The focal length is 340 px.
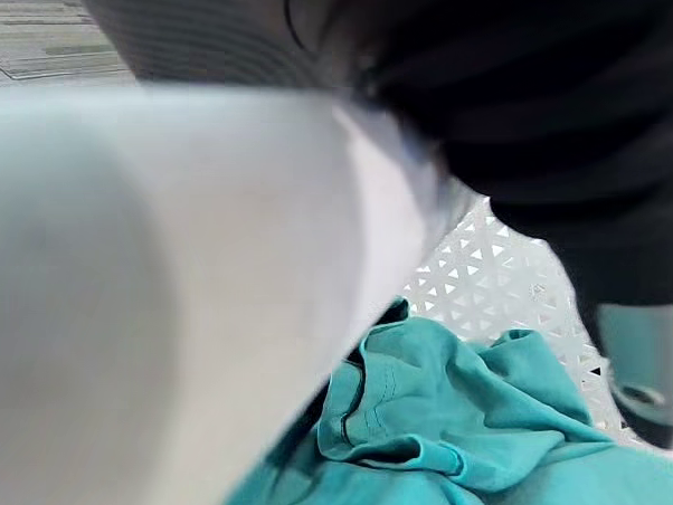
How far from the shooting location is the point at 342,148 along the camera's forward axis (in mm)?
57

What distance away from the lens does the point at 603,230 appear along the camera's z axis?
68 millimetres

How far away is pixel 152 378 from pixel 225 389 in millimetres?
14

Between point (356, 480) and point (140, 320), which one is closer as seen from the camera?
point (140, 320)

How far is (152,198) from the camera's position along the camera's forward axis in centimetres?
6.3

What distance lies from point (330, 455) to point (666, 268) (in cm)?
12.5

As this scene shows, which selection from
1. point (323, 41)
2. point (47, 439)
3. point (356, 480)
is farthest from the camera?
point (356, 480)

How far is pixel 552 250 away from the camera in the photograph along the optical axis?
0.083 meters

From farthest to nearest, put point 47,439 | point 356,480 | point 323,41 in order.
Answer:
1. point 356,480
2. point 323,41
3. point 47,439

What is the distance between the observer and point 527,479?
12.6 cm

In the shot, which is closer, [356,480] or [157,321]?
[157,321]

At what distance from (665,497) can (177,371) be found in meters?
0.162

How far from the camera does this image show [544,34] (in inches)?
1.59

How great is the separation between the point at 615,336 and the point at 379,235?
7.4cm

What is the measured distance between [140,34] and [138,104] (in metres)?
0.012

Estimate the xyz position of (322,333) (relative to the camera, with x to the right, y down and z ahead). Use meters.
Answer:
(-0.003, 0.018, 0.074)

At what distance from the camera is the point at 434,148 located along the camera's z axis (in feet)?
0.228

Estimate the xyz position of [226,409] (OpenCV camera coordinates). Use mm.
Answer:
(-20, 29, 62)

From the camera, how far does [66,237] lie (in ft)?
0.187

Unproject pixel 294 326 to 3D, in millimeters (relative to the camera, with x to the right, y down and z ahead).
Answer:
(-10, 17, 77)

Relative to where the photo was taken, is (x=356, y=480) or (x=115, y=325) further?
(x=356, y=480)

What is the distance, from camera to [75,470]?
3.7 centimetres

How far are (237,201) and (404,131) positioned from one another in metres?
0.036
